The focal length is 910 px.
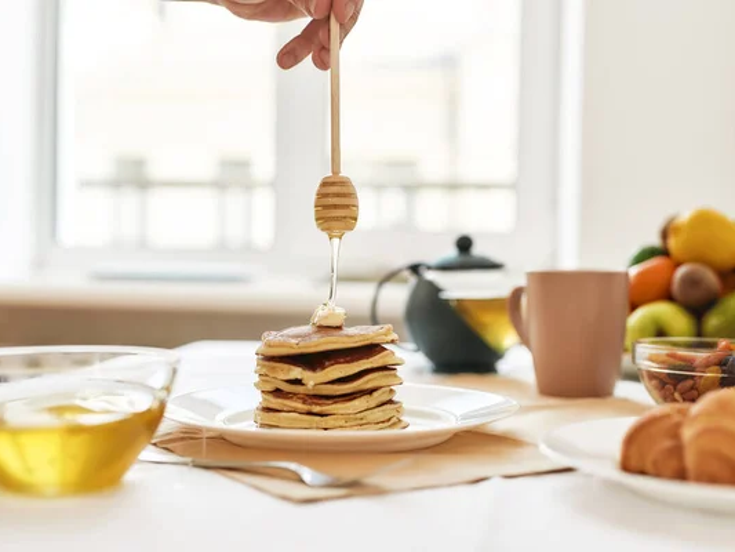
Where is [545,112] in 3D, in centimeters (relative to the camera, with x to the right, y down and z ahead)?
(50, -46, 255)

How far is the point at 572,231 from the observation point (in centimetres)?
232

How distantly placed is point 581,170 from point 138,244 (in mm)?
1359

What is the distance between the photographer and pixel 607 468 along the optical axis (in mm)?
484

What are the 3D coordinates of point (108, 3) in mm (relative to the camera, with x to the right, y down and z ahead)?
(-788, -828, 2777)

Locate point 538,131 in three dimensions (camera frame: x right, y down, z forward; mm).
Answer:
(482, -406, 2561)

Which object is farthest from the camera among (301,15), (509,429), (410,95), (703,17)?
(410,95)

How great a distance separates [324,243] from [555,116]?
75 centimetres

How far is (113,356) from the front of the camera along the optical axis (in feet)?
1.85

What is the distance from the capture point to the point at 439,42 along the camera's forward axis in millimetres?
2660

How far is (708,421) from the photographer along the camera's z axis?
45cm

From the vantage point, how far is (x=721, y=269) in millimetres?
1243

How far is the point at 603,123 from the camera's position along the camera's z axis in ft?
7.36

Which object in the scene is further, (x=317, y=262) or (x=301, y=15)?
(x=317, y=262)

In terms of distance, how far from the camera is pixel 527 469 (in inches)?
22.9

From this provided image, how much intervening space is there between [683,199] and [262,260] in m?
1.19

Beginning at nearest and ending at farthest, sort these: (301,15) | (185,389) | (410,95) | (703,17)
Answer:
(185,389), (301,15), (703,17), (410,95)

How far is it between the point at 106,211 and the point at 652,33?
168 centimetres

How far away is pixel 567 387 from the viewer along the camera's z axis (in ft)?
3.21

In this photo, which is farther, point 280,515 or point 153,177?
point 153,177

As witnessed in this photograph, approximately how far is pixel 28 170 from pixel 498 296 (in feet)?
6.42

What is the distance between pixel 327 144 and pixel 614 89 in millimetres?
835

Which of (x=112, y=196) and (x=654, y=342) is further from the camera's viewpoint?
(x=112, y=196)
